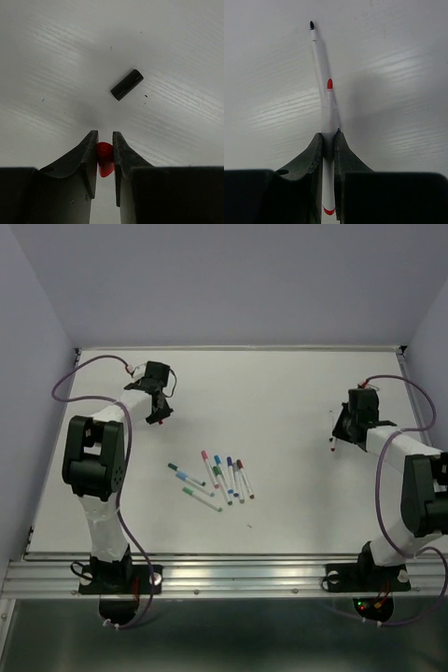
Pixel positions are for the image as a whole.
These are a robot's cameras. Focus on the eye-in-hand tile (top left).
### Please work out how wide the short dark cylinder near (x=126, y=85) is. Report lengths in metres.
0.012 meters

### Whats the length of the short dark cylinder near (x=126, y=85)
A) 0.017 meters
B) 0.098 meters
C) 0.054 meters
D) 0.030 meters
D) 0.030 meters

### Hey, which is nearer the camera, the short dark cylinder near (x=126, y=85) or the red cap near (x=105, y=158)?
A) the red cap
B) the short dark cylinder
A) the red cap

